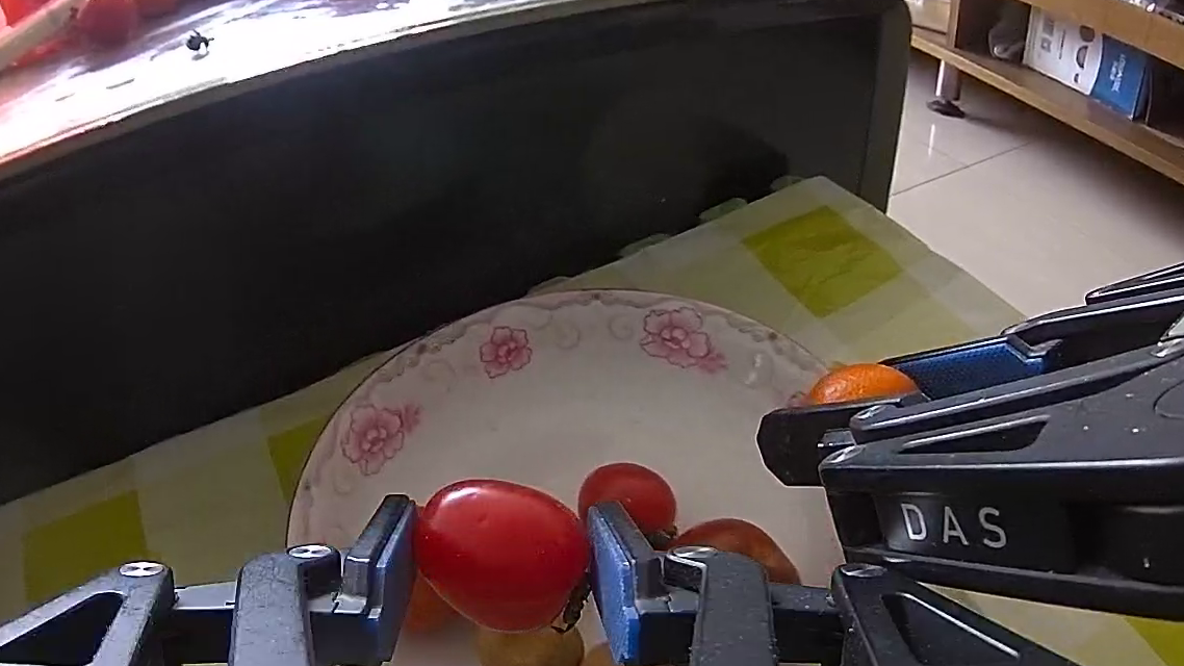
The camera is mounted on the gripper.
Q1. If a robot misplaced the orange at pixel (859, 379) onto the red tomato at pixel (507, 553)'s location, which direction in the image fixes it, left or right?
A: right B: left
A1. A

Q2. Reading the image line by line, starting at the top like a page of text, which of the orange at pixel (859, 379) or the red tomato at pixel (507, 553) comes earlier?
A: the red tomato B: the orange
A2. B

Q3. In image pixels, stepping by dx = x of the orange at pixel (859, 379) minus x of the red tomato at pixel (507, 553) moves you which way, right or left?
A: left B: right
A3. B

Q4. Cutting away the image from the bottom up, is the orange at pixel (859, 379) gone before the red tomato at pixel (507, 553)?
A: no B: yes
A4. A

